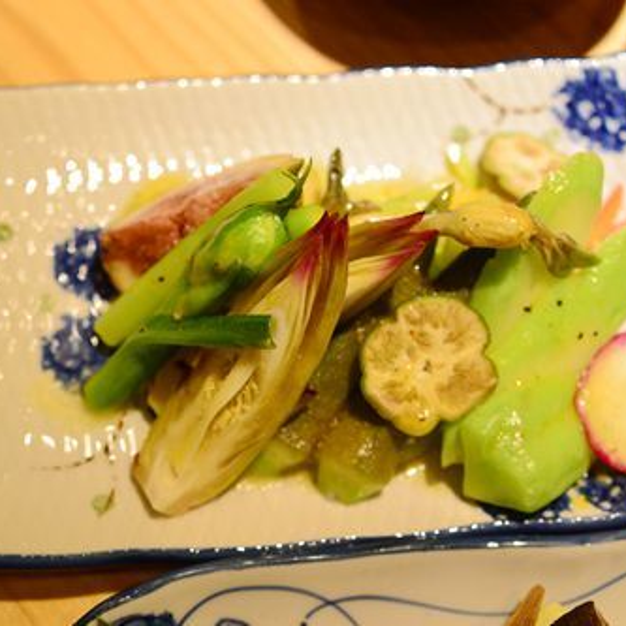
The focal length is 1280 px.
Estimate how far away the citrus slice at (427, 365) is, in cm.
36.3
